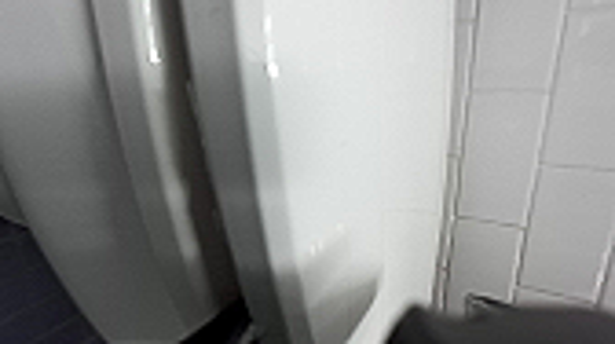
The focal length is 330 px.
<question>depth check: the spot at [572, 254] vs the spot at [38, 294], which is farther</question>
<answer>the spot at [38, 294]</answer>
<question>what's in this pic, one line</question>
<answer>A close-up of shiny, curved pale panels next to a tiled wall, with some dark floor at the lower left.</answer>
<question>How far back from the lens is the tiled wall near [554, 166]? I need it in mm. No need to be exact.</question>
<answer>around 383 mm</answer>
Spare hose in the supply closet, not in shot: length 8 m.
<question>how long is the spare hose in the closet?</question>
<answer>The spare hose is 8 m long.</answer>
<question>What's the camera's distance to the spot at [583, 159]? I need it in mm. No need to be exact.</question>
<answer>around 369 mm</answer>
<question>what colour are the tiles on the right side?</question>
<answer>The tiles on the right are white to light grey.</answer>
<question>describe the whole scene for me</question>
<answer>Smooth, glossy pale surfaces with curved edges fill most of the view, with a tiled wall to the right. A bit of dark floor shows at the lower left, and a dark blurry shape sits at the bottom right. It's a close-up, so it's hard to say for sure what the glossy object is.</answer>
